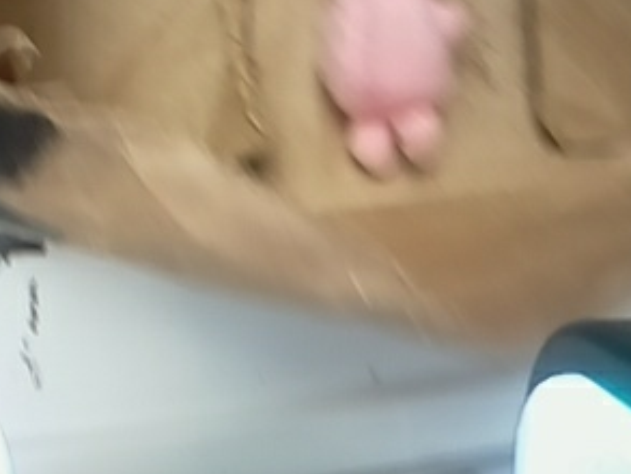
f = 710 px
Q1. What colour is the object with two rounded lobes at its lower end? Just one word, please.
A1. Pink

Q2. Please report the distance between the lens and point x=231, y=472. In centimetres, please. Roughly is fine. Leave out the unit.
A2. 24

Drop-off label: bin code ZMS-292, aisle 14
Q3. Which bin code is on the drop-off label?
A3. The bin code is ZMS-292.

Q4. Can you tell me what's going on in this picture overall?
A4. It's a blurry close-up looking down at an open brown container, possibly a cardboard box, on a white surface. A soft-looking pink object with two rounded lobes lies inside it, along with something thin and chain-like. Dark and pale parts, perhaps of the gripper, show at the lower right, and there are some dark marks on the white surface at the left.

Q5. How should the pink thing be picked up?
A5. Grip it gently around its body, since it looks soft, and lift it straight up to clear the brown edge.

